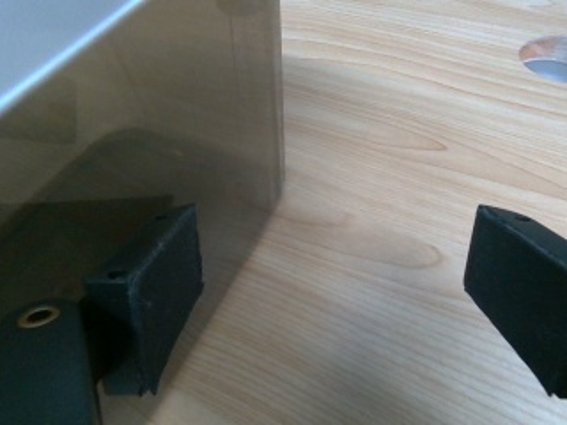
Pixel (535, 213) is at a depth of 6.5 inches.
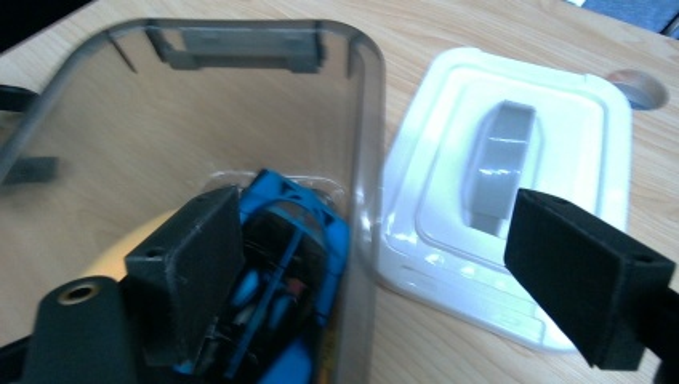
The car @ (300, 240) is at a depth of 6.5 inches.
